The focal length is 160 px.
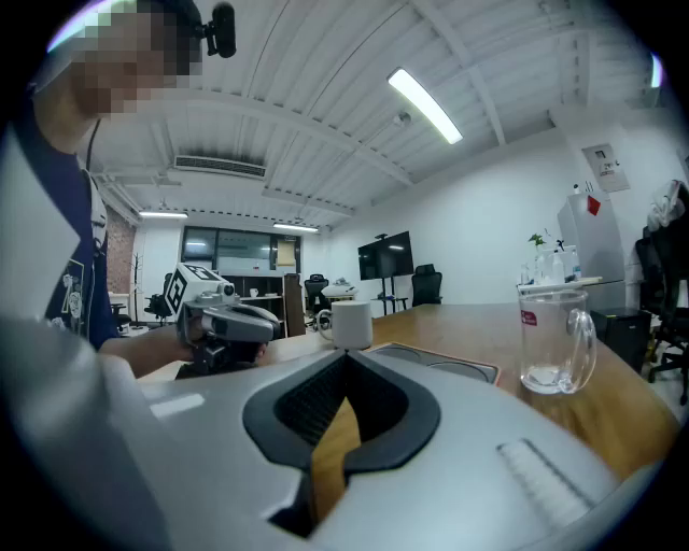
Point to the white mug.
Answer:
(350, 324)

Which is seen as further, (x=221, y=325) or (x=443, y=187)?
(x=443, y=187)

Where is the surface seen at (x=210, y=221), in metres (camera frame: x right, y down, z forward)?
(-3.941, -1.489, 3.750)

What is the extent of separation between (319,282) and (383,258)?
1373mm

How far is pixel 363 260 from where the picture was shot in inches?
139.97

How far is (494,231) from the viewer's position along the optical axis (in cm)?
180.2

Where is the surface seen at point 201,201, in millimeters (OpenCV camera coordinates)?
(-3575, -1748, 3009)

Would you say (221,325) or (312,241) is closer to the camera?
(221,325)

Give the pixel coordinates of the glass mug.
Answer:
(557,337)

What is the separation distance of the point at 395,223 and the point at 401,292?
143.6 cm

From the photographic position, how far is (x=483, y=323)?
37.3cm

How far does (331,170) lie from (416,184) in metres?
1.695

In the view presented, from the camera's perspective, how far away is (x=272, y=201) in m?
3.613

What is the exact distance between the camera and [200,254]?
372.4 cm

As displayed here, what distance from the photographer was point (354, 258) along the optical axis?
4.248 meters

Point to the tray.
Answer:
[436,363]

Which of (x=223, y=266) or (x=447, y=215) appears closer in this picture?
(x=447, y=215)

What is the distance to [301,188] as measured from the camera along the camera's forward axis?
3300mm

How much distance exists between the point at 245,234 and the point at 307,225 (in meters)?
1.941

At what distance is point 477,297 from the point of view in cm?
199.1
